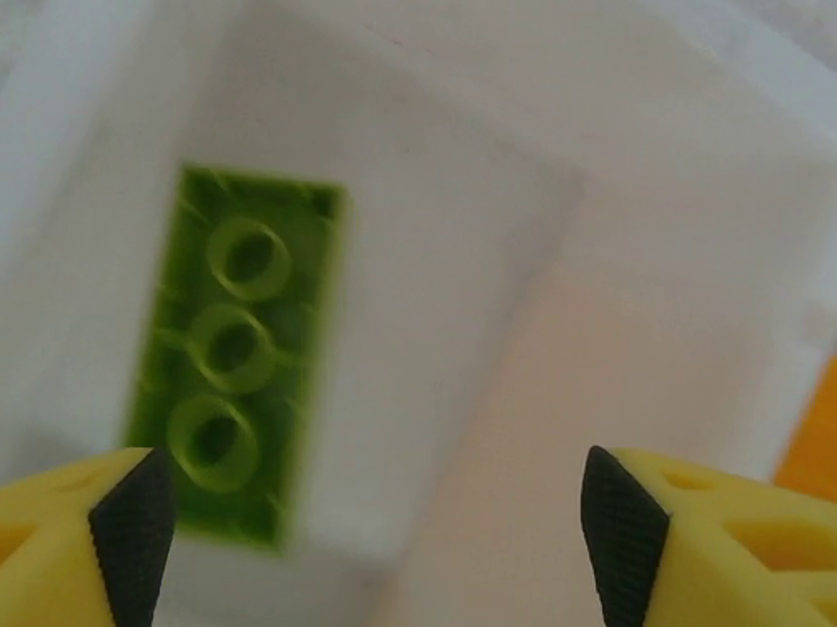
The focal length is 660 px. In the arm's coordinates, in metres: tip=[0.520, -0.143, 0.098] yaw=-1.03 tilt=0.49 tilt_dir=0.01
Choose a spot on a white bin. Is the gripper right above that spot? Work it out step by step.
White bin: pixel (714, 153)
Spot straight below the gripper: (317, 395)
Gap right in the image: about 0.072 m
Gap up in the image: about 0.050 m
Image right, in the arm's axes = (cos(yaw), sin(yaw)) = (cos(-1.03), sin(-1.03)) = (0.515, -0.857)
Image up, in the arm's axes = (-sin(yaw), cos(yaw)) = (0.857, 0.515)
Move = gap right * image right + gap up * image up = 0.072 * (0.515, -0.857) + 0.050 * (0.857, 0.515) = (0.080, -0.036) m
Target = tip + move = (0.520, -0.143) + (0.080, -0.036) = (0.600, -0.179) m
Distance to move = sqrt(0.080^2 + (-0.036)^2) = 0.088 m
Lined up (within 0.02 m)? 0.088 >= 0.02, so no
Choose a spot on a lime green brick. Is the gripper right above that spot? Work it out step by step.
Lime green brick: pixel (235, 351)
Spot straight below the gripper: (317, 395)
Gap right in the image: about -0.017 m
Gap up in the image: about 0.011 m
Image right, in the arm's axes = (cos(yaw), sin(yaw)) = (cos(-1.03), sin(-1.03)) = (0.515, -0.857)
Image up, in the arm's axes = (-sin(yaw), cos(yaw)) = (0.857, 0.515)
Move = gap right * image right + gap up * image up = -0.017 * (0.515, -0.857) + 0.011 * (0.857, 0.515) = (0.001, 0.020) m
Target = tip + move = (0.520, -0.143) + (0.001, 0.020) = (0.521, -0.123) m
Distance to move = sqrt(0.001^2 + 0.020^2) = 0.02002 m
Lined up (within 0.02 m)? 0.02002 >= 0.02, so no
